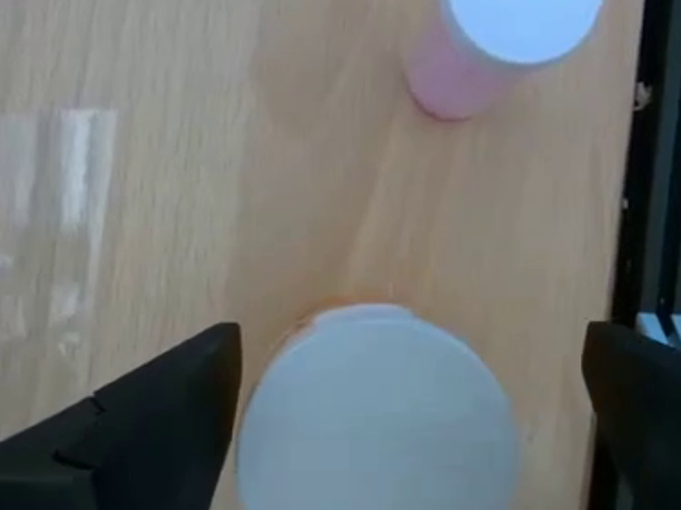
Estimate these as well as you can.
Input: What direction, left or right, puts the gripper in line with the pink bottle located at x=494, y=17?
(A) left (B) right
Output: B
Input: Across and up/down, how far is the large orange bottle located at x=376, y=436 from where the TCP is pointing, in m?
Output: 0.006 metres to the left, 0.003 metres down
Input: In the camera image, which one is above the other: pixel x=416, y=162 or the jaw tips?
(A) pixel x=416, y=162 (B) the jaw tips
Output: A
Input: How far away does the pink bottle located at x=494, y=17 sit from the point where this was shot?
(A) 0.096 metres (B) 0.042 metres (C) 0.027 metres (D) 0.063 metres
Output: A
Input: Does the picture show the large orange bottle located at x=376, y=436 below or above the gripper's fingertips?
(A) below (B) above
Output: A
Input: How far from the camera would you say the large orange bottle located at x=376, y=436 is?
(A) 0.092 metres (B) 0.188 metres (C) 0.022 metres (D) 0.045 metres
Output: A
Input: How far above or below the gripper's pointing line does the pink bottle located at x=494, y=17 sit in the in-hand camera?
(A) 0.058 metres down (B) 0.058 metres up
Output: B
